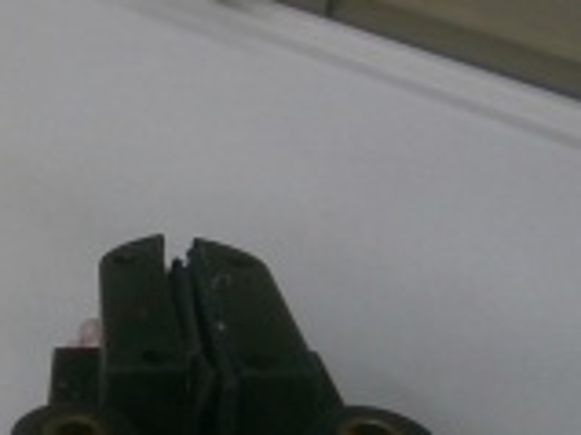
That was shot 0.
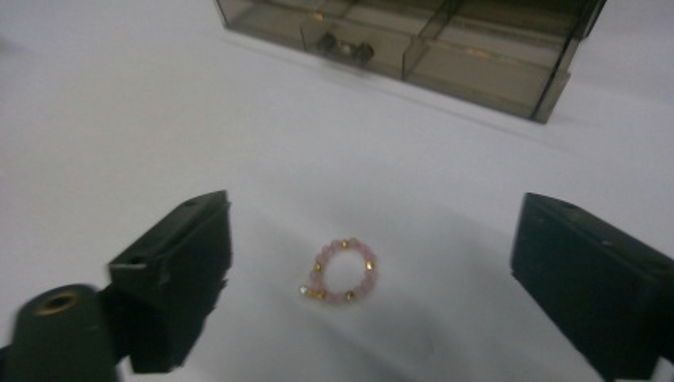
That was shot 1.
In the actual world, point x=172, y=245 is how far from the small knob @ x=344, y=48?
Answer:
17.5 cm
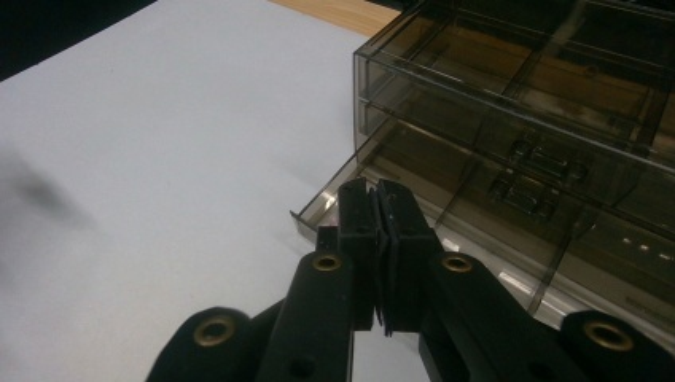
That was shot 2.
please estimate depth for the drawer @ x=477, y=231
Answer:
24.0 cm
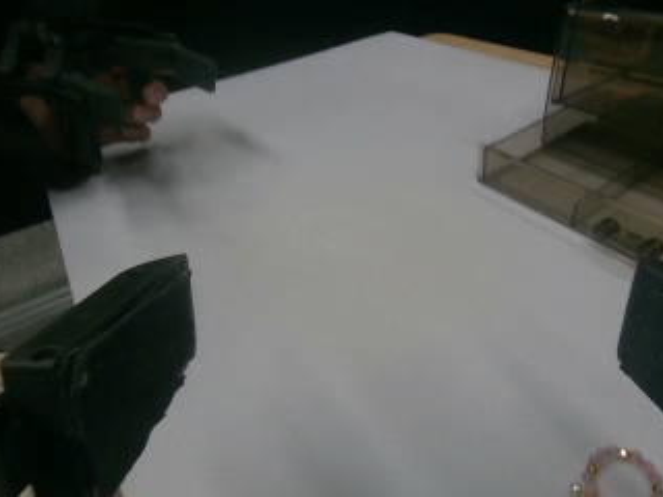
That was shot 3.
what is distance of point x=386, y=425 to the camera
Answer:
18.7 cm
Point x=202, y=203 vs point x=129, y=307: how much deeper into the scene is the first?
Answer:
27.5 cm
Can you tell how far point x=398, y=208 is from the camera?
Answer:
31.1 cm
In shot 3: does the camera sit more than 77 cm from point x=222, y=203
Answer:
no
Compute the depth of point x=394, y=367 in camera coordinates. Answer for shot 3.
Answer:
20.9 cm
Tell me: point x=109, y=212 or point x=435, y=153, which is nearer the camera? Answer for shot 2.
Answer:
point x=435, y=153
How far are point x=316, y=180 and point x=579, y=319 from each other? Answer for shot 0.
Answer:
5.9 cm
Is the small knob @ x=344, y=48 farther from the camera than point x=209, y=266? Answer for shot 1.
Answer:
yes
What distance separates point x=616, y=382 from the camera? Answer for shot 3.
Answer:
18.6 cm
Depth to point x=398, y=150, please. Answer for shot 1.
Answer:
17.5 cm
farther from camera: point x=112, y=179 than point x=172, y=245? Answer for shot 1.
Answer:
yes
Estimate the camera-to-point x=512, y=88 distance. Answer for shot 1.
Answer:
16.7 cm
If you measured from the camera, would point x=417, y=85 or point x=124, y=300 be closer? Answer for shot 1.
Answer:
point x=124, y=300
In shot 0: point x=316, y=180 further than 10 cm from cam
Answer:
yes
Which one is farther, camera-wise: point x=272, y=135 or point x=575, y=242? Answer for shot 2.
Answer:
point x=272, y=135
